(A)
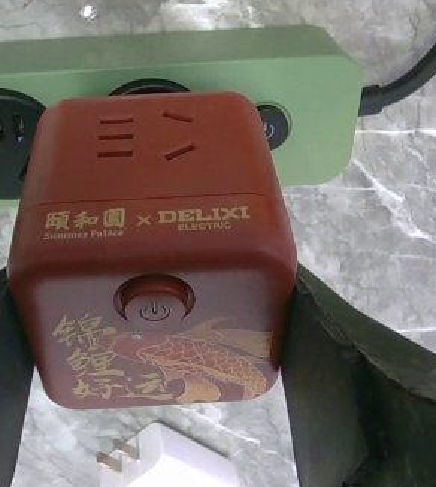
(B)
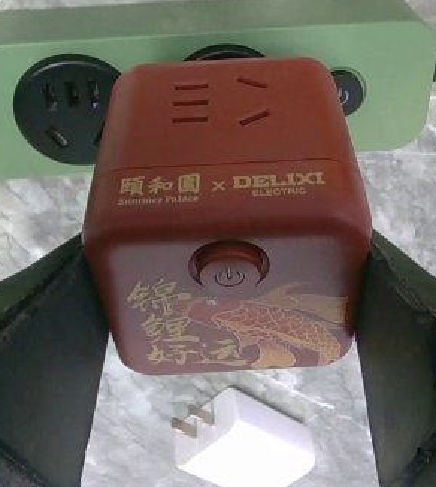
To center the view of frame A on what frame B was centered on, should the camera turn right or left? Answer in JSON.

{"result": "left"}

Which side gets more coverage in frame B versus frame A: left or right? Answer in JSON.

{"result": "left"}

